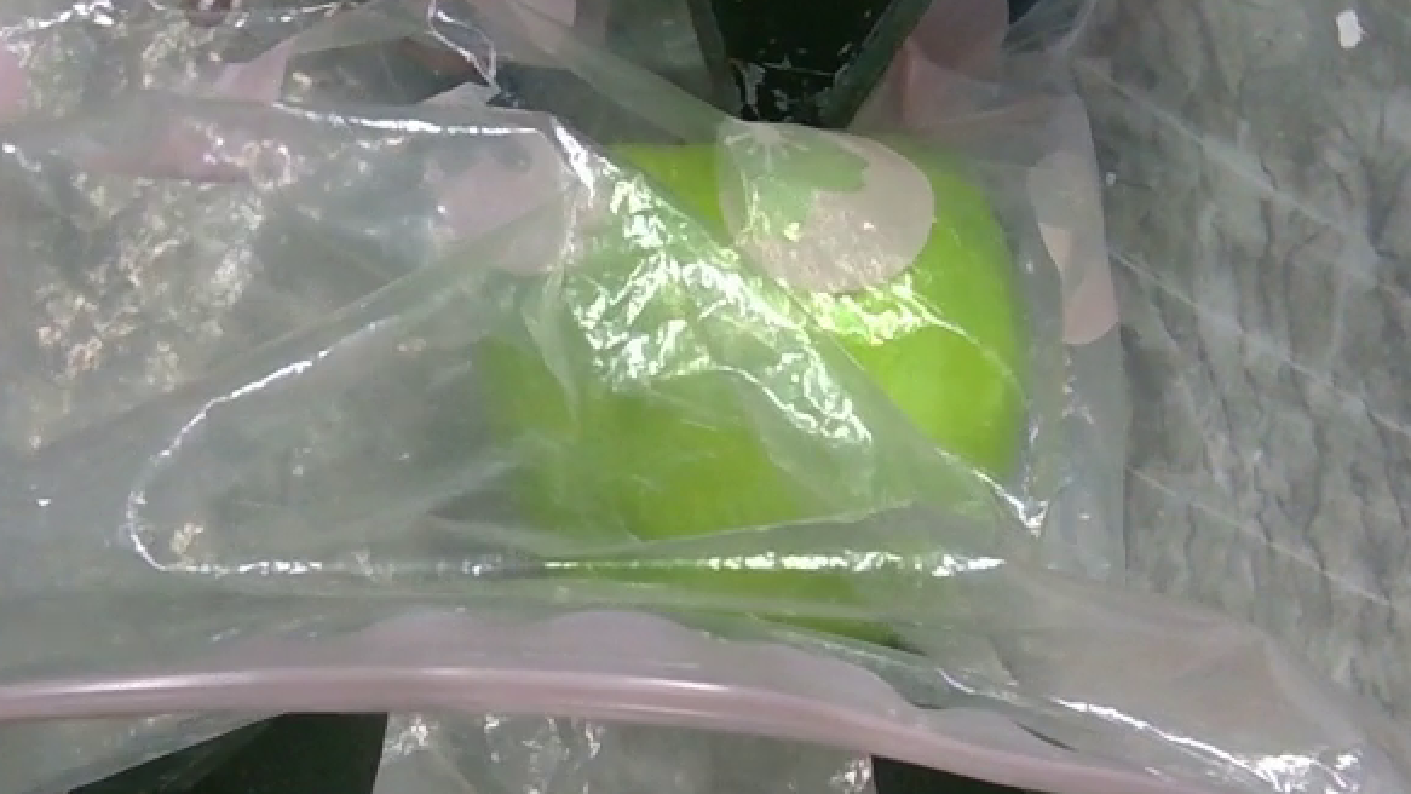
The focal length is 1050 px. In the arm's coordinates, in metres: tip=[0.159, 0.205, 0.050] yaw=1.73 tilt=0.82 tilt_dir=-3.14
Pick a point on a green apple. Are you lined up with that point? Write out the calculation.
Green apple: pixel (736, 407)
Going straight down, the gripper lands at: (592, 618)
Offset right in the image ≈ 0.014 m
Offset up in the image ≈ 0.035 m
Image right, in the arm's axes = (cos(yaw), sin(yaw)) = (cos(1.73), sin(1.73)) = (-0.159, 0.987)
Image up, in the arm's axes = (-sin(yaw), cos(yaw)) = (-0.987, -0.159)
Move = offset right * image right + offset up * image up = 0.014 * (-0.159, 0.987) + 0.035 * (-0.987, -0.159) = (-0.037, 0.008) m
New position = tip + move = (0.159, 0.205) + (-0.037, 0.008) = (0.122, 0.213) m
Distance to move = sqrt((-0.037)^2 + 0.008^2) = 0.038 m
Lined up (within 0.02 m)? 0.038 >= 0.02, so no
